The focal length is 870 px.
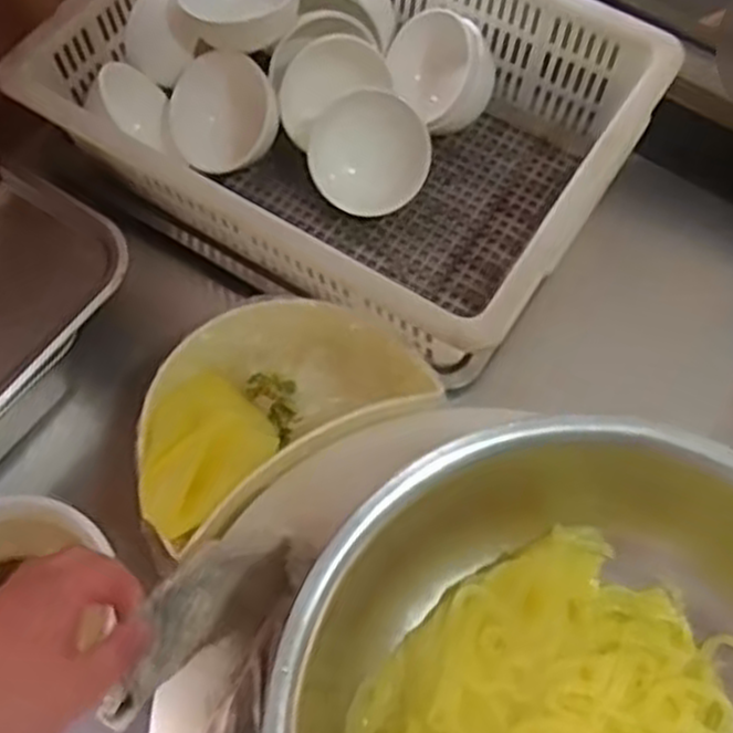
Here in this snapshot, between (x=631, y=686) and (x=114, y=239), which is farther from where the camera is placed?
(x=114, y=239)

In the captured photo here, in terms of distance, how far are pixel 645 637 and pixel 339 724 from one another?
0.22 metres

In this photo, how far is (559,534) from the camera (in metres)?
0.65

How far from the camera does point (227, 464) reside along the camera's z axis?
2.200ft

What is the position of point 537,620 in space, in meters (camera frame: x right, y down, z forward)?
(0.118, 0.174, 0.597)

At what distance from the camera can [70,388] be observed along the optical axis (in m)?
0.78

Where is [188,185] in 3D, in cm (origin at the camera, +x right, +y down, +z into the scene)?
(-16.4, -16.7, 80.8)

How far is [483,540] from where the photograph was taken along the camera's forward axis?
2.080 feet

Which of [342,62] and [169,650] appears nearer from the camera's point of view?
[169,650]

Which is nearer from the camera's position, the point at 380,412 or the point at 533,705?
the point at 533,705

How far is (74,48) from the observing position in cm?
82.0

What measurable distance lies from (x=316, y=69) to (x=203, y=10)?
0.12m

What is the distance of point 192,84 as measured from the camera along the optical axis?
862 mm

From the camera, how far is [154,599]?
0.55m

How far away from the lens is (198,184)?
0.81 m

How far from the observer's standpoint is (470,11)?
0.87 meters

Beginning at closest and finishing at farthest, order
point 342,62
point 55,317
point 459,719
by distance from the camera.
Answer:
1. point 459,719
2. point 55,317
3. point 342,62

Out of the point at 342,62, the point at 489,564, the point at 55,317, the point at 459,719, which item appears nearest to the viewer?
the point at 459,719

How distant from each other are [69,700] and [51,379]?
352mm

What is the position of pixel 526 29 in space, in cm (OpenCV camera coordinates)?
(15.6, -32.8, 85.2)

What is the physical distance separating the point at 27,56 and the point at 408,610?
1.914 ft

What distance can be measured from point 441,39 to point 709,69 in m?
0.26

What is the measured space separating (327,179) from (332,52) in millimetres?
119
